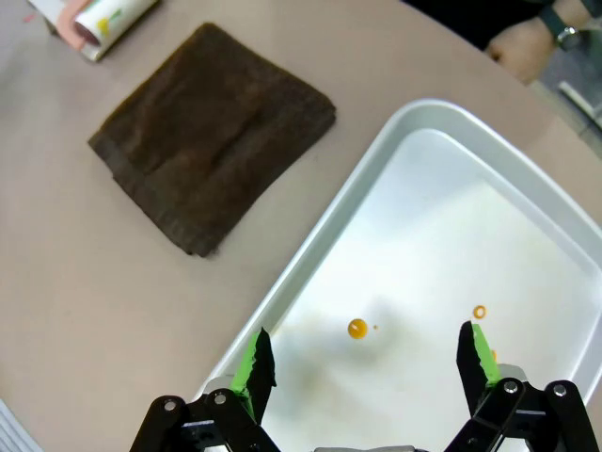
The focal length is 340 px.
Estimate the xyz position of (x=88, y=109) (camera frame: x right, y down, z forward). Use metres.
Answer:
(-0.199, -0.122, 0.273)

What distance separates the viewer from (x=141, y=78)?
27.6 cm

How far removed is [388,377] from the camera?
0.763ft

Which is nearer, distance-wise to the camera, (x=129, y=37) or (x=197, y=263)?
(x=197, y=263)

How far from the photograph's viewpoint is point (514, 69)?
32.5cm

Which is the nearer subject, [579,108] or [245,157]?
[245,157]

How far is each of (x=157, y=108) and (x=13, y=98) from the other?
229 mm

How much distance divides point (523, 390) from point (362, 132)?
0.738 ft

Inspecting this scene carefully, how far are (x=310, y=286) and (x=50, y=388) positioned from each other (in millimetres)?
257

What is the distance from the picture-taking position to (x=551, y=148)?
0.26m

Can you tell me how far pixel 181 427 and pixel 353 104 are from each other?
258mm

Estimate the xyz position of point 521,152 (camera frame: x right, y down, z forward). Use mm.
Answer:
(188, -70, 237)

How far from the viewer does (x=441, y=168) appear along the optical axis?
256 millimetres

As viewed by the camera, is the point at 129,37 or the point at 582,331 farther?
the point at 129,37

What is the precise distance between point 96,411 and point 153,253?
0.493ft

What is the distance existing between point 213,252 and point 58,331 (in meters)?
0.16

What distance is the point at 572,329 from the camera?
0.23 meters

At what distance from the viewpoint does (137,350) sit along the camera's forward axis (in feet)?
0.79

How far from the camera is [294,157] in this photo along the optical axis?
25.8cm

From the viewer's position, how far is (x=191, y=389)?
0.769ft

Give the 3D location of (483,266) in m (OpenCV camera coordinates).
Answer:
(0.147, 0.023, 0.243)
